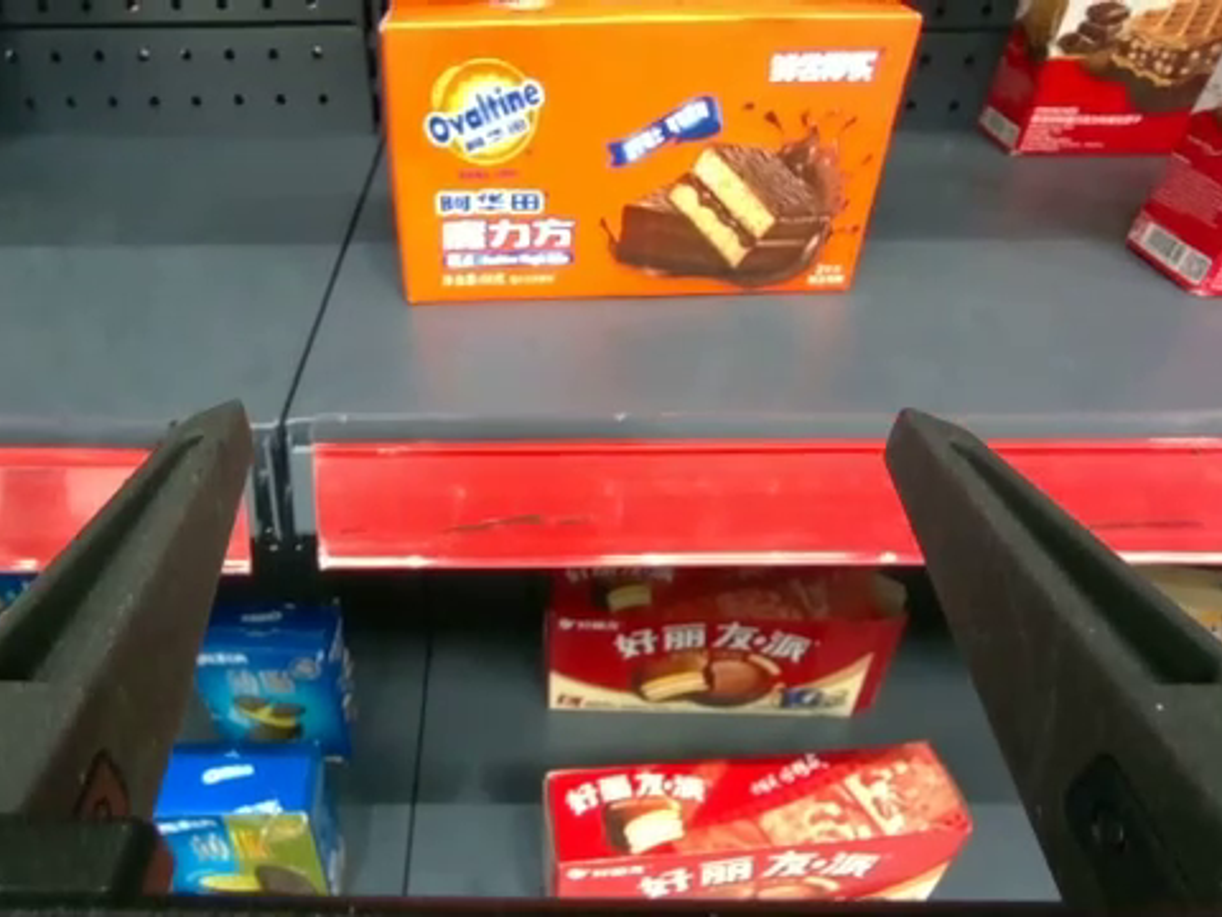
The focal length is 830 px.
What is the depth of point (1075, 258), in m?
0.37
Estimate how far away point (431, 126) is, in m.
0.29
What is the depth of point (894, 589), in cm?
64.5
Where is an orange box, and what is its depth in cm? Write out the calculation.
Location: (640, 141)
Opposite edges: (390, 151), (884, 151)
Size in the image = 884 - 390 = 494 px
True size ≈ 18.8 cm
Depth = focal length * true size / size in the image = 830 * 18.8 / 494 = 31.6 cm
